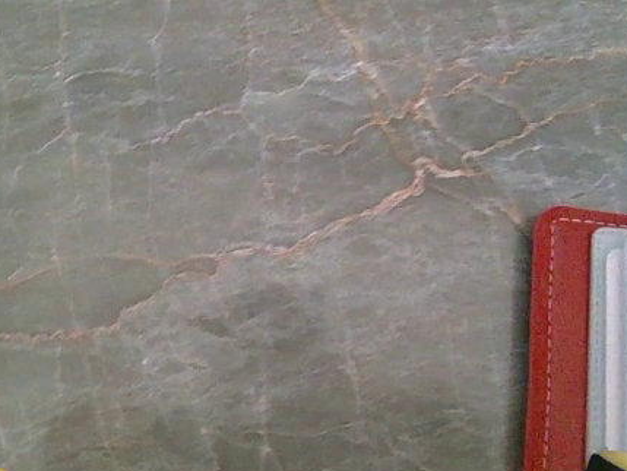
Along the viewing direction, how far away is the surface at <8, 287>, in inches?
Approximately 5 in.

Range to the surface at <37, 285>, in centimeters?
Approximately 13 cm.

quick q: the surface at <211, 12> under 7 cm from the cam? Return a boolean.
False

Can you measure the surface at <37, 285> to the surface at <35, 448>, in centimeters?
Approximately 4 cm.

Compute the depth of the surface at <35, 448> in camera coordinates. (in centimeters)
Approximately 12 cm.

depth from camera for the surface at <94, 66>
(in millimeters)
Approximately 139 mm.

